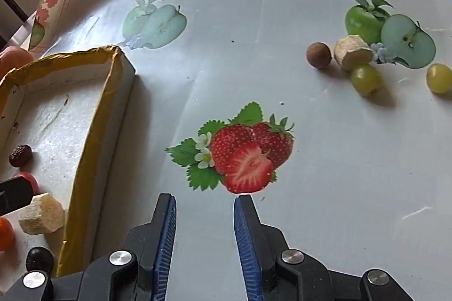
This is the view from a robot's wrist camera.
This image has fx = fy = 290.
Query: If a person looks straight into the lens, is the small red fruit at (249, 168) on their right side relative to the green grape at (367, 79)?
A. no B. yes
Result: B
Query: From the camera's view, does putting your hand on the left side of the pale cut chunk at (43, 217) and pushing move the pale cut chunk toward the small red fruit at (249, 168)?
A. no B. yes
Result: B
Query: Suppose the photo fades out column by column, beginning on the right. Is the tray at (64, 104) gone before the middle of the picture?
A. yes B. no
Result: B
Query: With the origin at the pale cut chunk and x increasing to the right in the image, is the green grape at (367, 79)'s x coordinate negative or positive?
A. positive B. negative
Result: A
